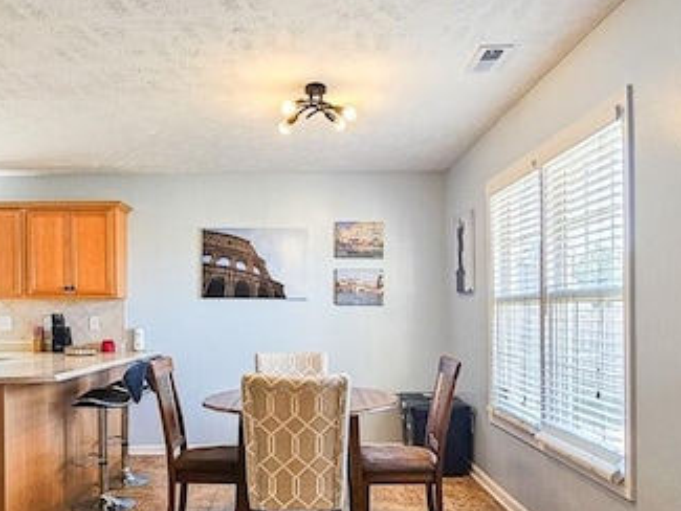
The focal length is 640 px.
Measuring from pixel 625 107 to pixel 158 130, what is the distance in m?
2.80

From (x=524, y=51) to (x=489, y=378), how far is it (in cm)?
204

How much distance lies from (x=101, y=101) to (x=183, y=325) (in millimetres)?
2205

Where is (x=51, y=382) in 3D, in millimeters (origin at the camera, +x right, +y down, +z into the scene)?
(-1577, 692, 3289)

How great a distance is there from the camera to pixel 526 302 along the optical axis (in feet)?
12.0

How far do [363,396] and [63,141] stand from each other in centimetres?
275

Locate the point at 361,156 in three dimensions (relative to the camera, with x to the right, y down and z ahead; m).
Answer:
(0.14, -0.71, 5.00)

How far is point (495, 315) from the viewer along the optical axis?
420 cm

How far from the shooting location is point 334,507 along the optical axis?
2.62 m

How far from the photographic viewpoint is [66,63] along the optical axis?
3143mm

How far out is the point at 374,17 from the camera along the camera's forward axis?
2.77 metres

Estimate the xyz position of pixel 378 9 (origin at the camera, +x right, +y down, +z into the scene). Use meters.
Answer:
(0.13, -0.94, 2.70)

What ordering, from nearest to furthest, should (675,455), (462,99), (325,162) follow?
(675,455)
(462,99)
(325,162)

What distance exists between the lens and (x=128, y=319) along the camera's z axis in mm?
5284

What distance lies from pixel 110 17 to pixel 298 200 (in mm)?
2899

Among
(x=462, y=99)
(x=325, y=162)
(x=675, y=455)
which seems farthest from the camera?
(x=325, y=162)

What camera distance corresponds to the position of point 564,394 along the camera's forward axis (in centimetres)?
308

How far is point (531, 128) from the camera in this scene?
144 inches

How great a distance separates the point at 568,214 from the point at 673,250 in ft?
2.95

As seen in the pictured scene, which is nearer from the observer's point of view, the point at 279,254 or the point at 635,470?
the point at 635,470

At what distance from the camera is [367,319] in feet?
17.9

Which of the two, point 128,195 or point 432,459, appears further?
point 128,195
